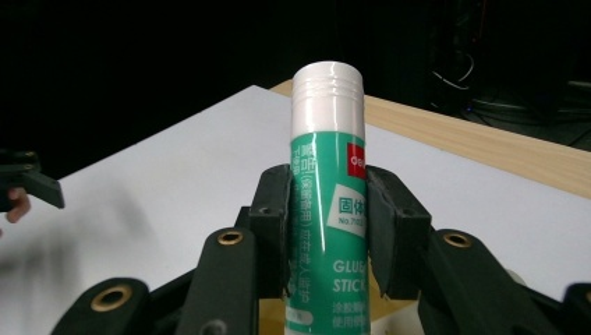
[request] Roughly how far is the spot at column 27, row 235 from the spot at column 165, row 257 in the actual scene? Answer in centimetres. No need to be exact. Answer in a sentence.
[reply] The 3D distance between the spot at column 27, row 235 and the spot at column 165, row 257 comes to 23 cm.
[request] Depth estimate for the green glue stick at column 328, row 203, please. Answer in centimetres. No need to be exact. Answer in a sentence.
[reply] The green glue stick at column 328, row 203 lies at roughly 8 cm from the camera.
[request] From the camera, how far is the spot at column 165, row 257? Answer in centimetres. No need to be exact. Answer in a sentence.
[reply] From where the picture was taken, the spot at column 165, row 257 is about 29 cm away.
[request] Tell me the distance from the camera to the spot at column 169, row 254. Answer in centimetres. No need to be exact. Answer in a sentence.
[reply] The camera is separated from the spot at column 169, row 254 by 29 cm.
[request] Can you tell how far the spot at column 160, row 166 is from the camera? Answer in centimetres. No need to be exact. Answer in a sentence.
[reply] The spot at column 160, row 166 sits 44 cm from the camera.
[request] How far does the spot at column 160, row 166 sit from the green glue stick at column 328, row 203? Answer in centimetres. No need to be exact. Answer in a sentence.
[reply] From the green glue stick at column 328, row 203 to the spot at column 160, row 166 it is 41 cm.
